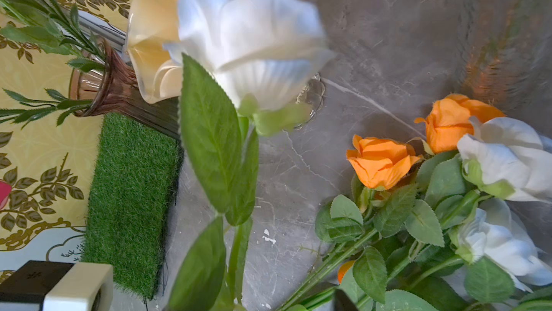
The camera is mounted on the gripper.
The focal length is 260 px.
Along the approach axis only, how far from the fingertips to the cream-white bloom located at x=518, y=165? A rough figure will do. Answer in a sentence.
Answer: The approach depth from the fingertips to the cream-white bloom located at x=518, y=165 is about 104 millimeters.
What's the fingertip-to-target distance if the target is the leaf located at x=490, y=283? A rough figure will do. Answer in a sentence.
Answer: The distance separating the leaf located at x=490, y=283 from the fingertips is 246 millimeters.
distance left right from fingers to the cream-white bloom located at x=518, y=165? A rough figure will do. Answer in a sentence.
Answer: The left/right gap between the gripper fingers and the cream-white bloom located at x=518, y=165 measures 189 millimeters right.
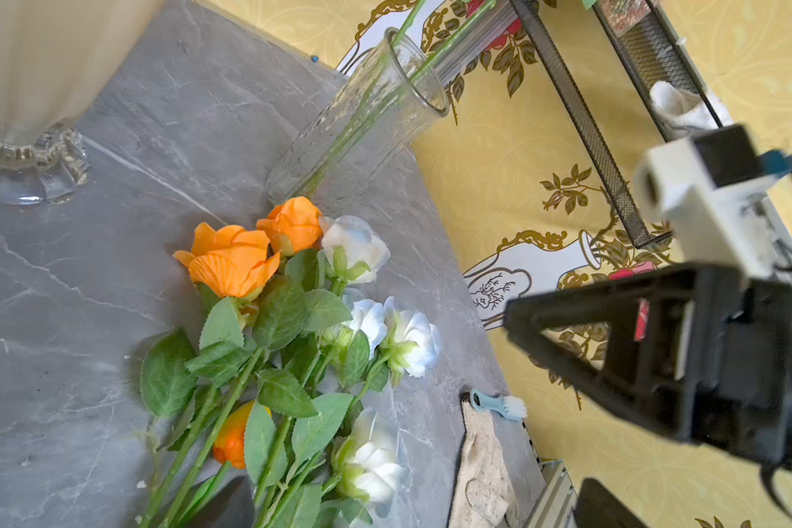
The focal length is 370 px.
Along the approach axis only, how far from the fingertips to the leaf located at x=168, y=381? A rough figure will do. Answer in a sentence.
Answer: The approach depth from the fingertips to the leaf located at x=168, y=381 is about 136 millimeters.
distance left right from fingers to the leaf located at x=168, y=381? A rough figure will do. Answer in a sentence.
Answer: The left/right gap between the gripper fingers and the leaf located at x=168, y=381 measures 165 millimeters left.
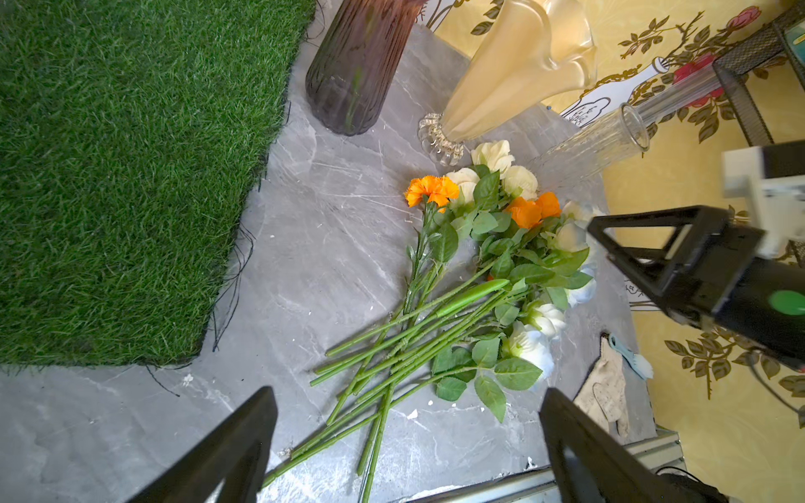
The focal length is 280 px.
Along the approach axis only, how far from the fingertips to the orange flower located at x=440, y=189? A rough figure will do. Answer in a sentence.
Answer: The approach depth from the fingertips to the orange flower located at x=440, y=189 is about 314 millimeters.
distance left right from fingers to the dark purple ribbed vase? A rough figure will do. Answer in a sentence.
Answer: The left/right gap between the gripper fingers and the dark purple ribbed vase measures 55 millimeters left.
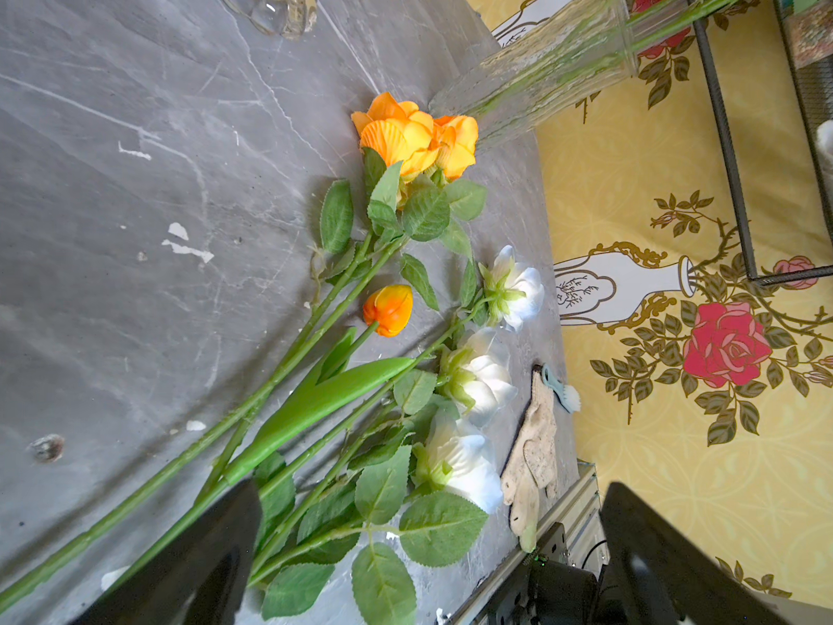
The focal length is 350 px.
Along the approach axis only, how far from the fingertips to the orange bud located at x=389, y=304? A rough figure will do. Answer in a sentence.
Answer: The approach depth from the fingertips to the orange bud located at x=389, y=304 is about 171 millimeters.
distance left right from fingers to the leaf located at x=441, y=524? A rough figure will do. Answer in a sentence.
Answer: The left/right gap between the gripper fingers and the leaf located at x=441, y=524 measures 11 millimeters right.
